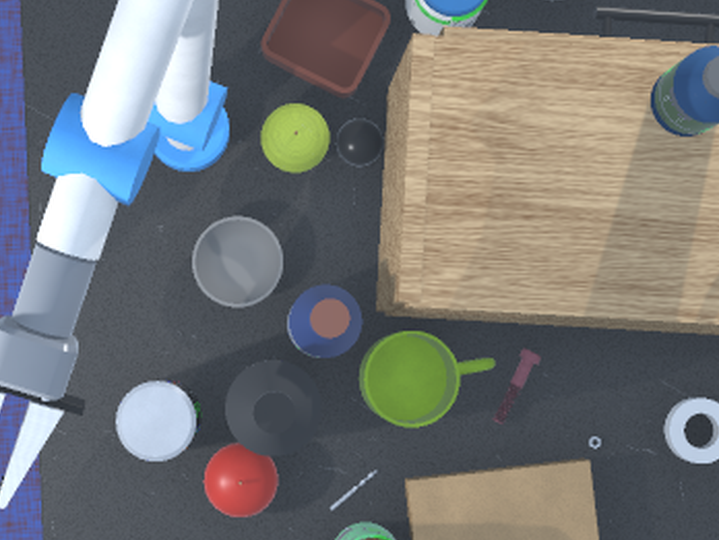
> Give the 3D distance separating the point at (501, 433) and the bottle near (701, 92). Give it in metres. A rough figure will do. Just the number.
0.4
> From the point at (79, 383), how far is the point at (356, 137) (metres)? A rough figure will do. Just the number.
0.3
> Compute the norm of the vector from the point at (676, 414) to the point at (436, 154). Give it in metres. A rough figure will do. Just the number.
0.4
